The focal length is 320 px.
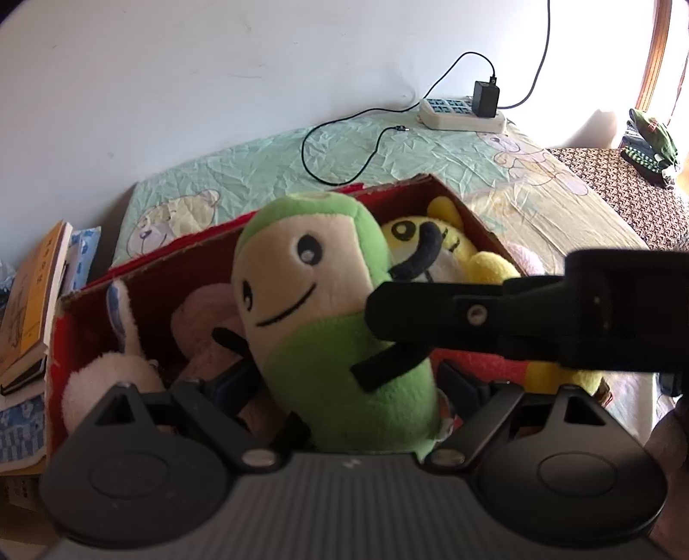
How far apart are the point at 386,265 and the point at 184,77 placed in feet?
1.682

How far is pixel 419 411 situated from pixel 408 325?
1.33 inches

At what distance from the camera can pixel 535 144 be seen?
20.10 inches

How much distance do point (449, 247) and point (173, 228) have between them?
14.59 inches

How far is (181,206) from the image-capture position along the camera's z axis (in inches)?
16.18

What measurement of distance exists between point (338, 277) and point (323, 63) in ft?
1.732

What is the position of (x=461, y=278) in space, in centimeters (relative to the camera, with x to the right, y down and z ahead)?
(5.6, -0.4, 16.2)

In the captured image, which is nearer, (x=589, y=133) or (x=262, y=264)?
(x=262, y=264)

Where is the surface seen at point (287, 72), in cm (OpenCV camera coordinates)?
(-11.6, -36.7, 45.4)

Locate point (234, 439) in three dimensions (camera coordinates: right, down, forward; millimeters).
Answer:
(-28, 36, 65)

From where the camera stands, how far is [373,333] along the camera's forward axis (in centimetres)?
9.4

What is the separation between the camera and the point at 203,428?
67 millimetres

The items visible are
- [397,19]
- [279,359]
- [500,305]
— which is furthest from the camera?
[397,19]

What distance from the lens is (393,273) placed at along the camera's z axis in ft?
0.398

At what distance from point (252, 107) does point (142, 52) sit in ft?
0.763

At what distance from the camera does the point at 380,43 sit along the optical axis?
0.463 metres

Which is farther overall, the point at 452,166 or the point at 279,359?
the point at 452,166

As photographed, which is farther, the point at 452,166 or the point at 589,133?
the point at 589,133

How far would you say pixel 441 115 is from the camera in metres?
0.505

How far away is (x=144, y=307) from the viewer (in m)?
0.183

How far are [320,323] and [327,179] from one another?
1.200 feet

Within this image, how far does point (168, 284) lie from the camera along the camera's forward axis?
0.604ft

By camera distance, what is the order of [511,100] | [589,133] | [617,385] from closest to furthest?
[617,385], [511,100], [589,133]
